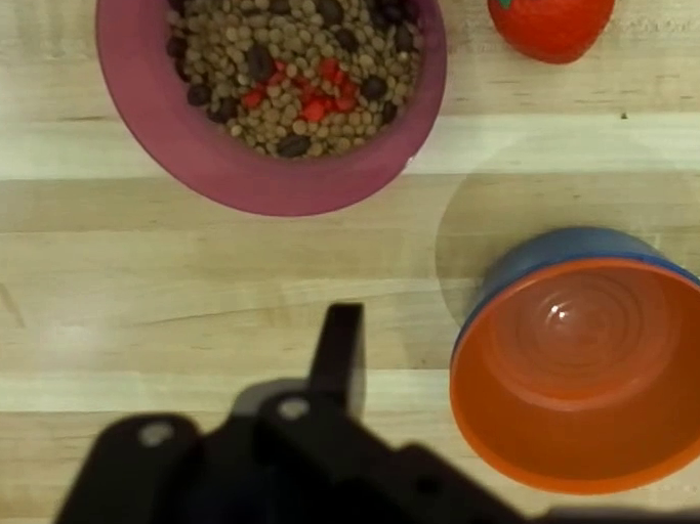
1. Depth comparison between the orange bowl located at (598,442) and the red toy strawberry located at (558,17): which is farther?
The orange bowl
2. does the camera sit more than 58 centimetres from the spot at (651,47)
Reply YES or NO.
NO
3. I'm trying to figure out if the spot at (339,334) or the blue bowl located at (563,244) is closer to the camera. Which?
The spot at (339,334)
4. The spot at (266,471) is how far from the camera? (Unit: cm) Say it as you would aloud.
Eleven centimetres
